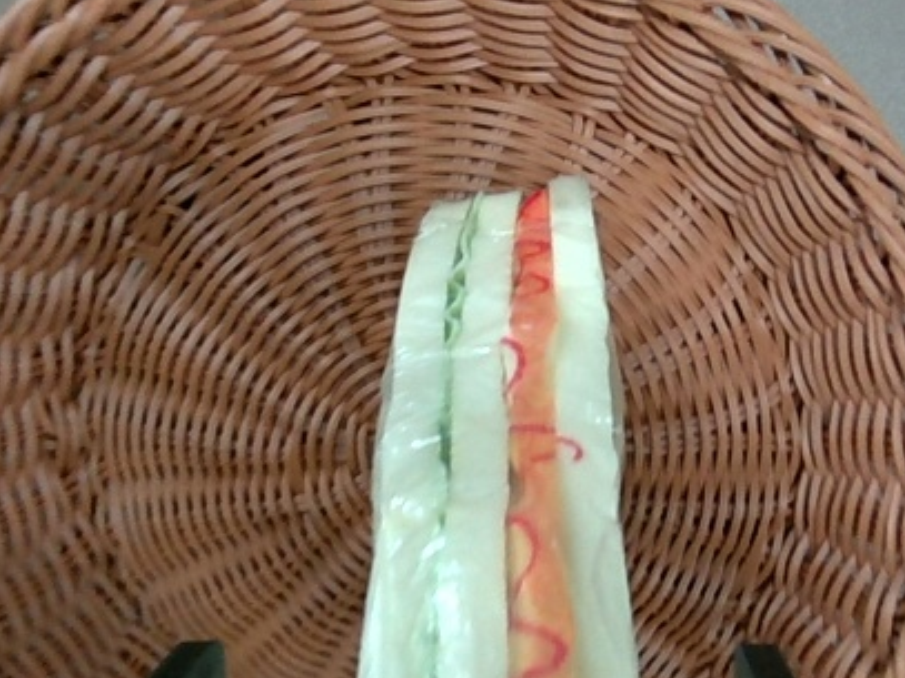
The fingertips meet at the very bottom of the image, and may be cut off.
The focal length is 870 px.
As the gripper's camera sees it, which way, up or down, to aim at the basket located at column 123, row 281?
up
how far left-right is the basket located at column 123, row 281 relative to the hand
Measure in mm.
115 to the left
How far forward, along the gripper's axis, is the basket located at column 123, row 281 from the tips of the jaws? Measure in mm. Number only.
105
